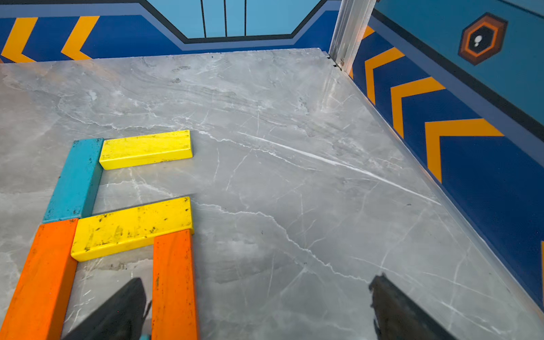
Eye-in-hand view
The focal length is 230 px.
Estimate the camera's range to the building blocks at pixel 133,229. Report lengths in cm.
Close to 18.2 centimeters.
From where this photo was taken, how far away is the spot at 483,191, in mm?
I'd say 282 millimeters.
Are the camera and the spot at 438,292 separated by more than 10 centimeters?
yes
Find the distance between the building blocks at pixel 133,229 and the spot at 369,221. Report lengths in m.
Straight line: 0.214 meters.
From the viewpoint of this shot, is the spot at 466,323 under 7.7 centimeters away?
no
